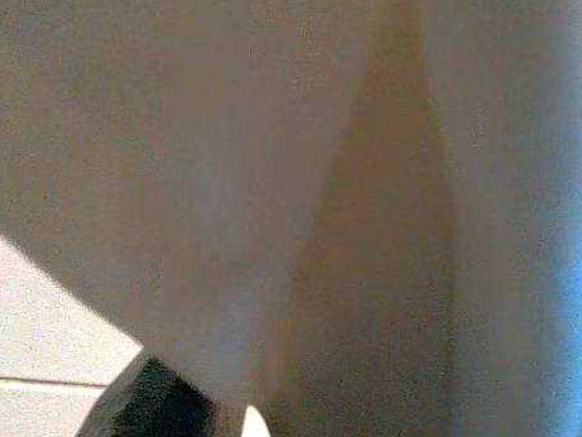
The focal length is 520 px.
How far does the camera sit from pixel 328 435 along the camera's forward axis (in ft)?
0.250

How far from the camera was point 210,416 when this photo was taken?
7.1 centimetres

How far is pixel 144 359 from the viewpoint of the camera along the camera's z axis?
0.071 meters

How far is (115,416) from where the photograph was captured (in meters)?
0.069

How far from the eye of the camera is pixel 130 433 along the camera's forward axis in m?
0.069
